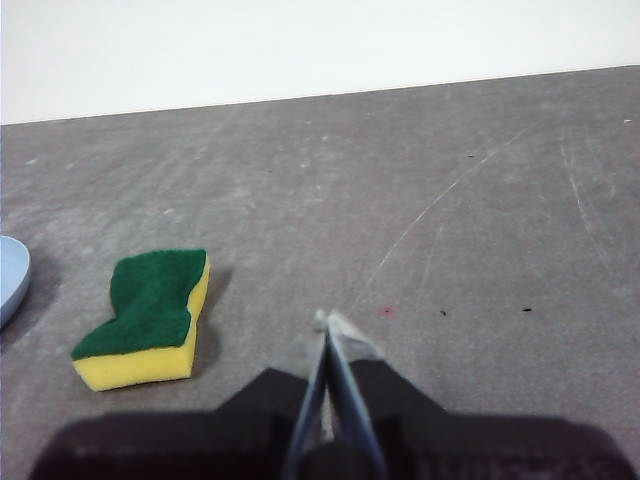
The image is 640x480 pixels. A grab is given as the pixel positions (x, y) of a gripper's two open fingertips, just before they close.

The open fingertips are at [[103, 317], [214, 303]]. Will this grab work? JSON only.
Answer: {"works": true}

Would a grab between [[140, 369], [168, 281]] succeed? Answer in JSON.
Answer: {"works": false, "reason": "too_narrow"}

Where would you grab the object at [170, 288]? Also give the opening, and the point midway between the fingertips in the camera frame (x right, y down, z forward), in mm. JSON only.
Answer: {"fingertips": [[96, 324], [217, 316]], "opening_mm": 87, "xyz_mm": [-119, 57, 313]}

